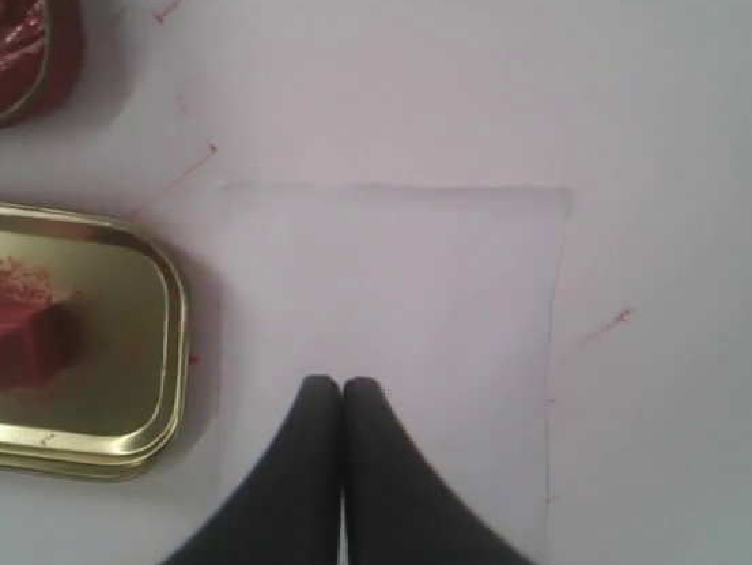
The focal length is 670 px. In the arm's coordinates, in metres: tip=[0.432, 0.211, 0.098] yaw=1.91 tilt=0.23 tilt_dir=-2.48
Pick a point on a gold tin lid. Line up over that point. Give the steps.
Gold tin lid: at (90, 411)
Where the gripper would land: (350, 339)
Gap right in the image ≈ -0.083 m
Gap up in the image ≈ -0.027 m
Image right, in the arm's axes = (cos(yaw), sin(yaw)) = (cos(1.91), sin(1.91)) = (-0.333, 0.943)
Image up, in the arm's axes = (-sin(yaw), cos(yaw)) = (-0.943, -0.333)
Move = gap right × image right + gap up × image up = -0.083 × (-0.333, 0.943) + (-0.027) × (-0.943, -0.333) = (0.053, -0.069) m
Goal = tip + move = (0.432, 0.211) + (0.053, -0.069) = (0.485, 0.142) m
Distance to move = √(0.053² + (-0.069)²) = 0.087 m
Lined up already (within 0.02 m)? 0.087 ≥ 0.02, so no
